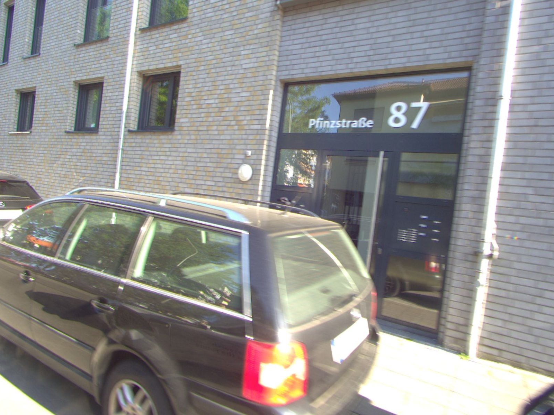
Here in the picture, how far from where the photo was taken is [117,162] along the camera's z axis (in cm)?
756

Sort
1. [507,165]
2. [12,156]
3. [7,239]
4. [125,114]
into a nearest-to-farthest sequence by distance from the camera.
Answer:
[7,239]
[507,165]
[125,114]
[12,156]

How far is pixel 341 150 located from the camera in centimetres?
510

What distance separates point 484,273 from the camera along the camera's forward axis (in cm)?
376

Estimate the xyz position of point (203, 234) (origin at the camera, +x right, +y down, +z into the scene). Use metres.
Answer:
(-0.43, 0.15, 2.01)

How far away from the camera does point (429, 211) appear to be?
4.41 m

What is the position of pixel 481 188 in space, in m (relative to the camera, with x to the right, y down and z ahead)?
(2.38, -0.21, 3.91)

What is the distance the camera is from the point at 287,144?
562 centimetres

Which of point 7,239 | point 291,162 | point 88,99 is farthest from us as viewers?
point 88,99

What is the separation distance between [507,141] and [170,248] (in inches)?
150

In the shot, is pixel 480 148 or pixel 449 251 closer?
pixel 480 148

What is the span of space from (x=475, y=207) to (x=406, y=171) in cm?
231

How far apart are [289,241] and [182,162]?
5.25 meters

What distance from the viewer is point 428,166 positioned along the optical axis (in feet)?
19.8

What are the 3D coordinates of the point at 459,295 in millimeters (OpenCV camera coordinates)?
(2163, 1006, 3958)

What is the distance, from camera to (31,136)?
993 cm

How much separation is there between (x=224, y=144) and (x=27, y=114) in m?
8.47

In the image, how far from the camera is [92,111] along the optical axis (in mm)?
9431

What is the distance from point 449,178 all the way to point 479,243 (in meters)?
2.17

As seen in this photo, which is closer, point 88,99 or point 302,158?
point 302,158

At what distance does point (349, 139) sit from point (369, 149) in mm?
358

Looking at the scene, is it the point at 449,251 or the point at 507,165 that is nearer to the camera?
the point at 507,165

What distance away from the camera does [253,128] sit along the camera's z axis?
5736mm
